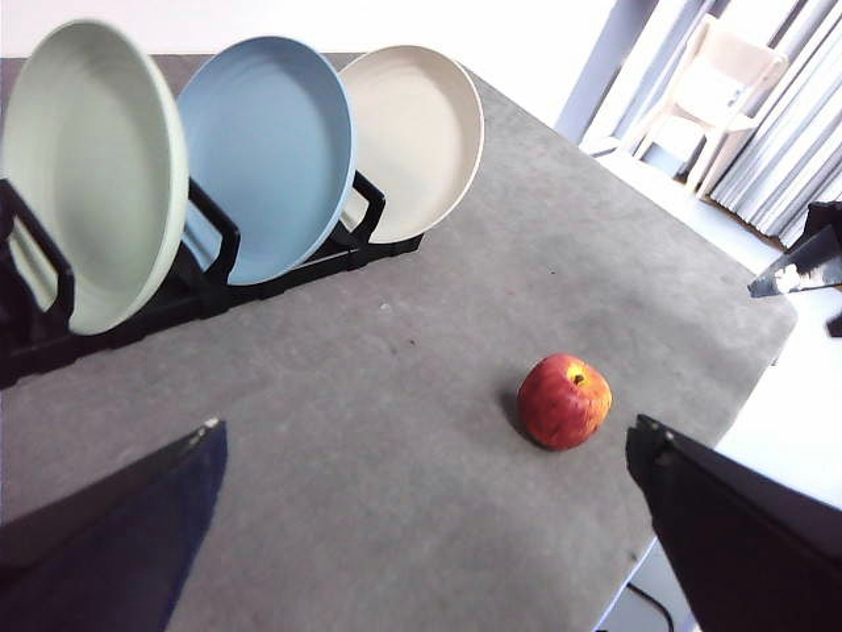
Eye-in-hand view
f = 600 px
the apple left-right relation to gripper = Right.
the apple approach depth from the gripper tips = 12 inches.
